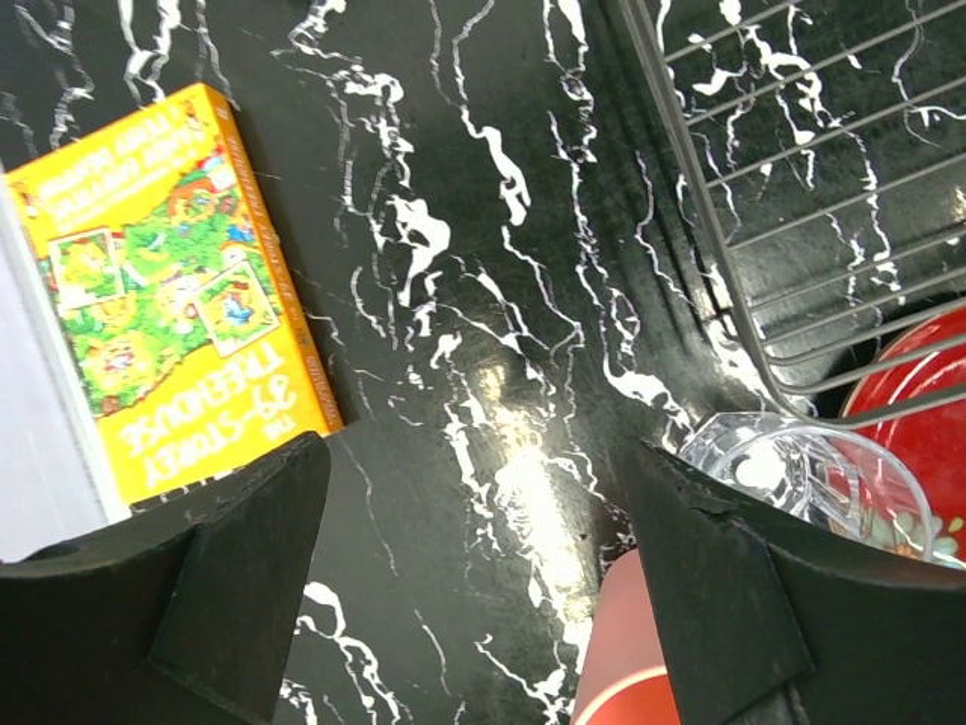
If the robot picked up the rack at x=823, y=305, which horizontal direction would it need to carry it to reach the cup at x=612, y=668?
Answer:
left
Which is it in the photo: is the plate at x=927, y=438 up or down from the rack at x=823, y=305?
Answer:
down
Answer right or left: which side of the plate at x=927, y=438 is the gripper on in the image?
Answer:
left
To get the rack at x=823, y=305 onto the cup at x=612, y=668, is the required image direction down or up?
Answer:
down
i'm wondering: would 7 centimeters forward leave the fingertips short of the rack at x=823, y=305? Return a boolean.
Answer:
true
